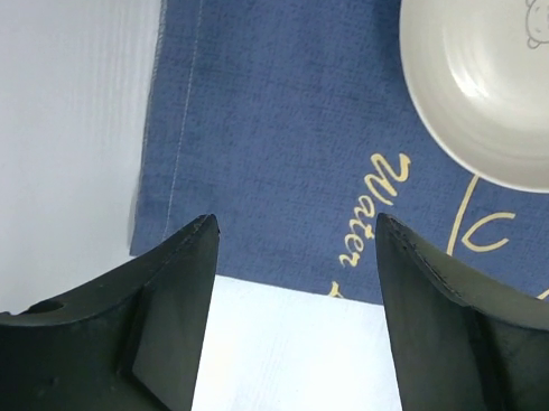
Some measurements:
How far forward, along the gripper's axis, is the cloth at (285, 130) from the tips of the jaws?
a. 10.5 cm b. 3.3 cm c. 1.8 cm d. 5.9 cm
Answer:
a
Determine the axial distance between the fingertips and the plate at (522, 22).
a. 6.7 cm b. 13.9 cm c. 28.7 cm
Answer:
b
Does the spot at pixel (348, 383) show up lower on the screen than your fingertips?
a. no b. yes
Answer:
b
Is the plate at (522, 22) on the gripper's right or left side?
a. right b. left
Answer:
a
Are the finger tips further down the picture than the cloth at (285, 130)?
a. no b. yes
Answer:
b
